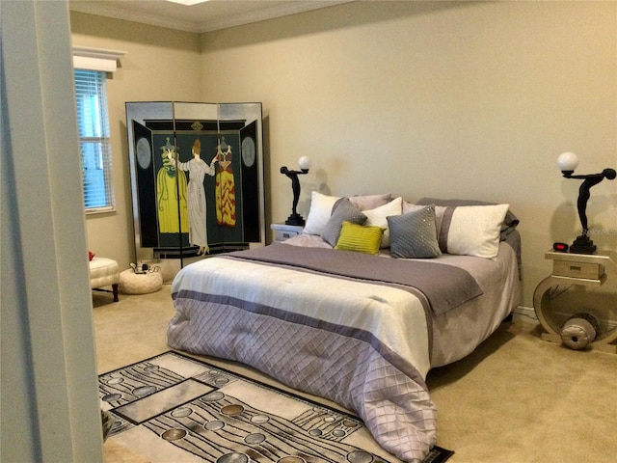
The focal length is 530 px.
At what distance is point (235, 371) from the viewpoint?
10.7ft

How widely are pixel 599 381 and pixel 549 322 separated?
67 centimetres

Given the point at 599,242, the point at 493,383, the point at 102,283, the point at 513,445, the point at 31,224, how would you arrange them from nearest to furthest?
the point at 31,224
the point at 513,445
the point at 493,383
the point at 599,242
the point at 102,283

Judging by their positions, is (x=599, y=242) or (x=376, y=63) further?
(x=376, y=63)

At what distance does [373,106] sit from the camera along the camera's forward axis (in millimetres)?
4777

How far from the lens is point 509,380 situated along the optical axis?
3.11 meters

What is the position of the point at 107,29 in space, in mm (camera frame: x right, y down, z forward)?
(-1979, -1989, 5184)

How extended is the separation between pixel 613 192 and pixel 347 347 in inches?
90.4

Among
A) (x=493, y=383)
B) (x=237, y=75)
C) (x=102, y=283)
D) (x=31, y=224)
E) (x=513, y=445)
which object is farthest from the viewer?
(x=237, y=75)

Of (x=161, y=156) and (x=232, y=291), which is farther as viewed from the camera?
(x=161, y=156)

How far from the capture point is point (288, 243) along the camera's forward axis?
13.7 ft

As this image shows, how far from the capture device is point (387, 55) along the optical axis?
4.62 m

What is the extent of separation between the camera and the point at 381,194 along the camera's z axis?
4727 millimetres

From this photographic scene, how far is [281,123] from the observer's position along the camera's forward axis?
5.48 meters

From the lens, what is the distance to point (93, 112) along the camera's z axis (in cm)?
516

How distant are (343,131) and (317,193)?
665 mm

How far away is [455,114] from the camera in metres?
4.31

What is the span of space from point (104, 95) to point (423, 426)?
4.40 m

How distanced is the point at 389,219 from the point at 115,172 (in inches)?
119

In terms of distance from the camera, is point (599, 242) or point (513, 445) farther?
point (599, 242)

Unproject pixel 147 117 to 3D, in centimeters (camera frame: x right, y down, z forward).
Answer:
(-159, -113, 520)

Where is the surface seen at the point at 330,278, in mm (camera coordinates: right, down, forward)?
(128, 276, 3113)

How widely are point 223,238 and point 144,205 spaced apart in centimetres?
86
